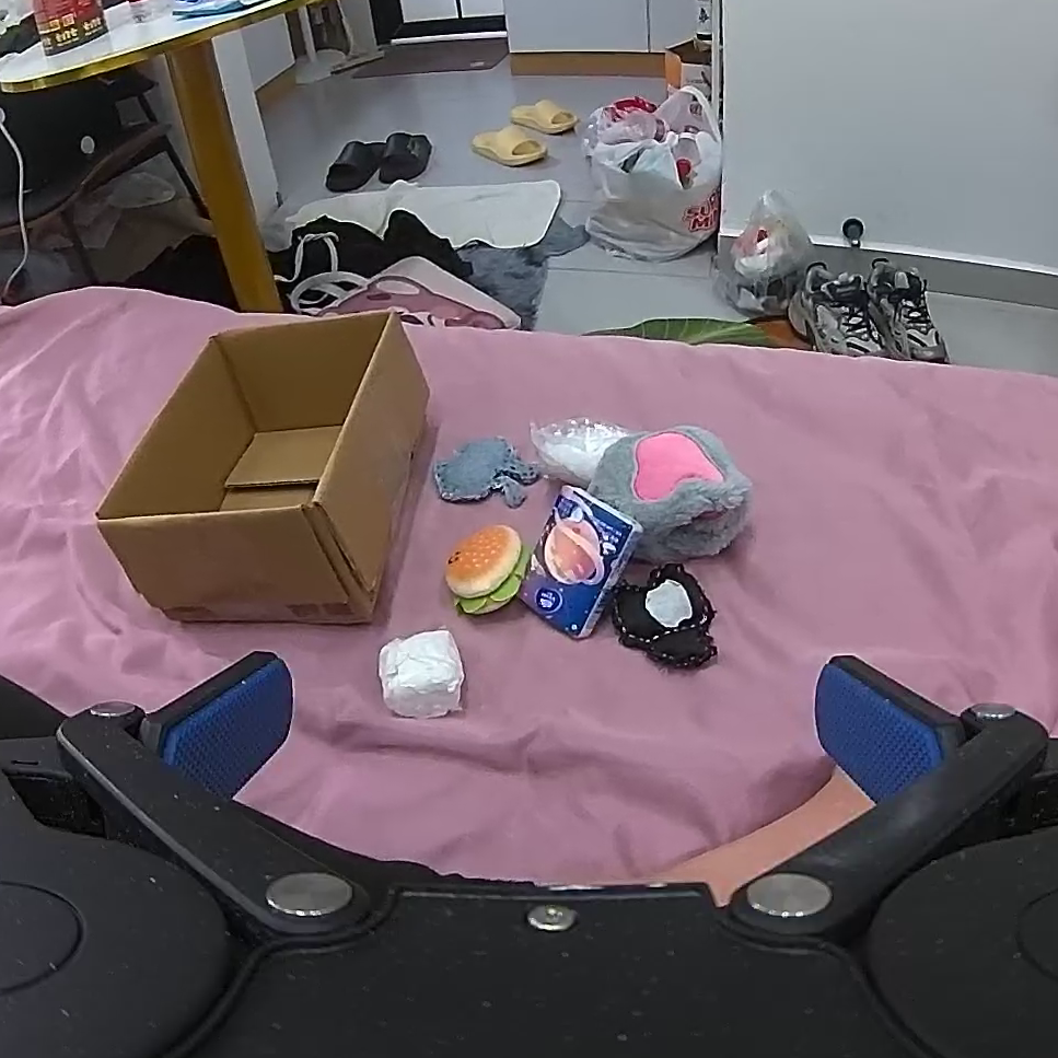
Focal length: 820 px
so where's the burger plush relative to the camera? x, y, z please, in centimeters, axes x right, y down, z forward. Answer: (-3.4, 5.8, 45.0)
